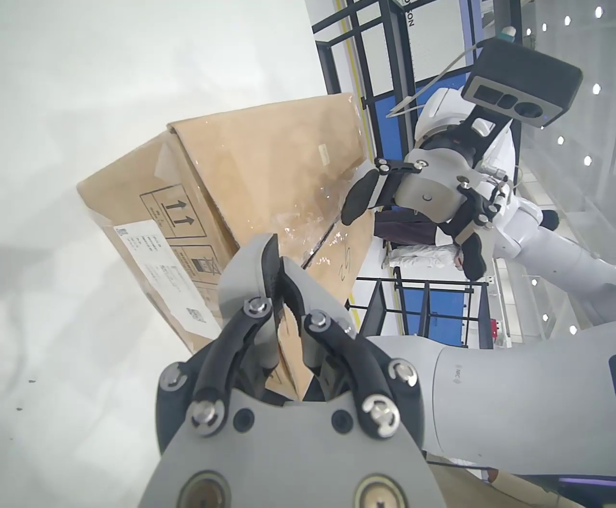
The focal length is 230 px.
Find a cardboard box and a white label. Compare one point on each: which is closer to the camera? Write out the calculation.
Cardboard box: pixel (178, 205), depth ≈ 13.6 cm
White label: pixel (144, 240), depth ≈ 18.2 cm
Compare the depths: 13.6 < 18.2
Answer: cardboard box
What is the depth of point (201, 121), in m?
0.118
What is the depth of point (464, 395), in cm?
39.1
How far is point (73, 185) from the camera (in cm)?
19.2
